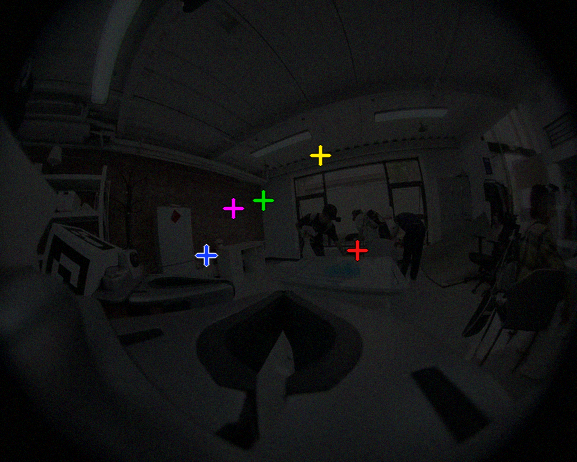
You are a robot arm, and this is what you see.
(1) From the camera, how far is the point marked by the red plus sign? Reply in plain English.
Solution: The point marked by the red plus sign lies at roughly 3.1 m from the camera.
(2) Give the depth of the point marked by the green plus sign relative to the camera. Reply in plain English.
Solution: The camera depth at the point marked by the green plus sign is 4.5 m.
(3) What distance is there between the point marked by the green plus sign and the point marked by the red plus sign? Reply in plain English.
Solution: The estimated distance from the point marked by the red plus sign to the point marked by the green plus sign is 3.2 m.
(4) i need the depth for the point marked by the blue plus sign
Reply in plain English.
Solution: Looking through the camera, the point marked by the blue plus sign is about 2.8 m away.
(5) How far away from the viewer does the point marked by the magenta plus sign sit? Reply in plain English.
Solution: The point marked by the magenta plus sign lies at roughly 3.5 m from the camera.
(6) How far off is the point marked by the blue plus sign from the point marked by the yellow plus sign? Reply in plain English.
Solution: A straight line from the point marked by the yellow plus sign to the point marked by the blue plus sign would be 3.8 m long.
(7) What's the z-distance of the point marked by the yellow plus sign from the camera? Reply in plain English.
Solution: The z-distance from the camera to the point marked by the yellow plus sign is 3.4 m.
